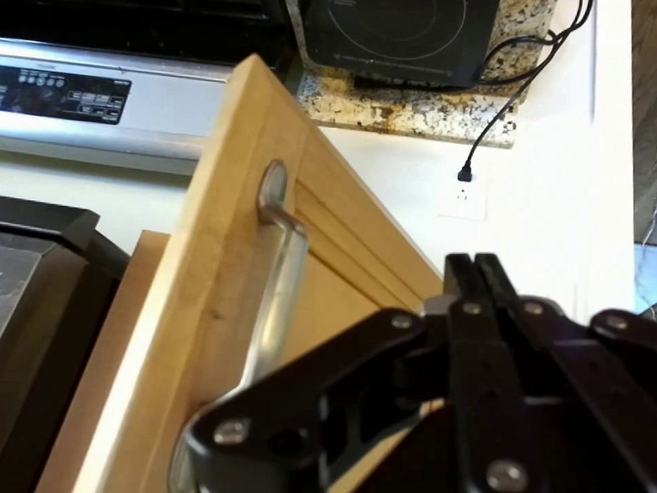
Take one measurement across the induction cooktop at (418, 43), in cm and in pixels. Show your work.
Physical size ~ 29.1 cm
Edge pixels: (306, 43), (488, 43)
Size in the image = 488 - 306 = 182 px
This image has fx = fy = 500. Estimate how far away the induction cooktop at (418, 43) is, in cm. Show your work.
Depth = focal length * physical size / size in the image = 500 * 29.1 / 182 = 79.9 cm
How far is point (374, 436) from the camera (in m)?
0.12
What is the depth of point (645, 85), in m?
2.08
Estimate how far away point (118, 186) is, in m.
0.91
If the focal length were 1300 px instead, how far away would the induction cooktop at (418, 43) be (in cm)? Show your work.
Depth = focal length * physical size / size in the image = 1300 * 29.1 / 182 = 207.9 cm
